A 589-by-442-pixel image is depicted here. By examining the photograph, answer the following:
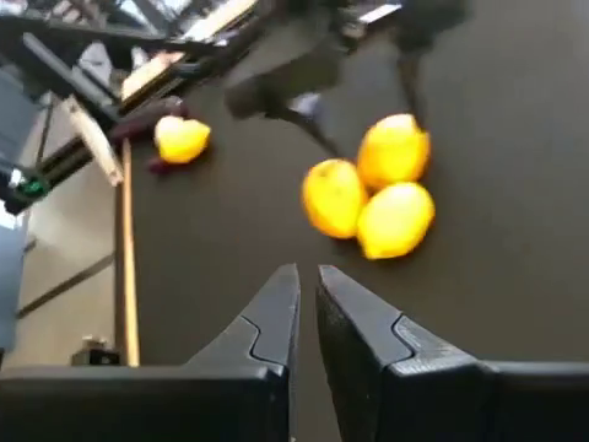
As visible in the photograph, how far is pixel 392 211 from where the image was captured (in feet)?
1.051

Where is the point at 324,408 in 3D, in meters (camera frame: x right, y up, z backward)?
(0.023, -0.146, -0.312)

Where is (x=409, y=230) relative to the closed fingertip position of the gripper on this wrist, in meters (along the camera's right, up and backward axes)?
(0.083, 0.011, -0.207)

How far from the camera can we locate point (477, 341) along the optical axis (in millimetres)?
287

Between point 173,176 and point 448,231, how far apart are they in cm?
38.1

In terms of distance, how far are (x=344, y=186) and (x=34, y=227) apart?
287.2 cm

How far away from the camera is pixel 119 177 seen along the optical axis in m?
0.630

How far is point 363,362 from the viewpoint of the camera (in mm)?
71

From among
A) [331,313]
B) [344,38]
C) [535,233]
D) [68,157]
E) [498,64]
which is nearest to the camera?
[331,313]

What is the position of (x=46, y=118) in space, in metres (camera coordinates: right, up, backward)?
(-2.244, 0.925, -3.480)

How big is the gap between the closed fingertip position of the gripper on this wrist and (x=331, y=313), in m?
0.022

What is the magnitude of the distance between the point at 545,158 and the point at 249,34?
0.480 meters

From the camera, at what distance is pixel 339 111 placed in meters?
0.467

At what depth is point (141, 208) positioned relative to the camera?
559mm

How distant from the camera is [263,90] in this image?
30.9 centimetres

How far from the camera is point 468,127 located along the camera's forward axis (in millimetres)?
376

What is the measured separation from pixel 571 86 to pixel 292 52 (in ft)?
0.861

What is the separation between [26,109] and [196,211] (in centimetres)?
382.1

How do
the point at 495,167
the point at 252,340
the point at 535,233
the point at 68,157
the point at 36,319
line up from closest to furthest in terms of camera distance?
the point at 252,340 → the point at 535,233 → the point at 495,167 → the point at 68,157 → the point at 36,319

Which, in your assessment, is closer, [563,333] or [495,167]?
[563,333]

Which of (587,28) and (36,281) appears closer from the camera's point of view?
(587,28)

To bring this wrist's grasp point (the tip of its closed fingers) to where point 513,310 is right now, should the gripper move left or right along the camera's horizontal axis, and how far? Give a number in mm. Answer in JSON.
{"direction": "right", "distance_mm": 148}

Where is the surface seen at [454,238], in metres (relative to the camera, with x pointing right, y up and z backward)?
(0.130, -0.014, -0.330)

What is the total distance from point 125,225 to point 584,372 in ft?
1.922

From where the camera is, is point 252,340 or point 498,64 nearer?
point 252,340

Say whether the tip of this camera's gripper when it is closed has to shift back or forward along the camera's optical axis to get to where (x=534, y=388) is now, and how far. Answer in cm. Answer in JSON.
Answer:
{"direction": "back", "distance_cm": 7.4}

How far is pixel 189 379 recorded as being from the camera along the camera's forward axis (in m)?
0.034
